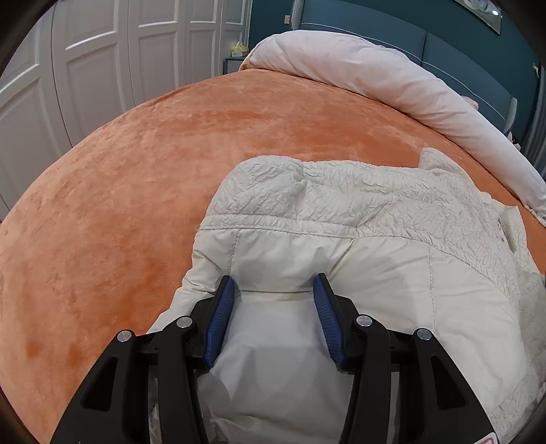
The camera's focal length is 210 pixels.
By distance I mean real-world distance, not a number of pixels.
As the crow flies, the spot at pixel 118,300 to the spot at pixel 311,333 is 11 centimetres.
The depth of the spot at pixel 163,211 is 15 centimetres.
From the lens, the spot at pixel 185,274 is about 12 centimetres away.
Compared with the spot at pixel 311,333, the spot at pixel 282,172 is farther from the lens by 3 centimetres.
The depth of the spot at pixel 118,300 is 10 centimetres.
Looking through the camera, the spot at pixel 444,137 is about 48 centimetres away.
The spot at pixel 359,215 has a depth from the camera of 12 centimetres.
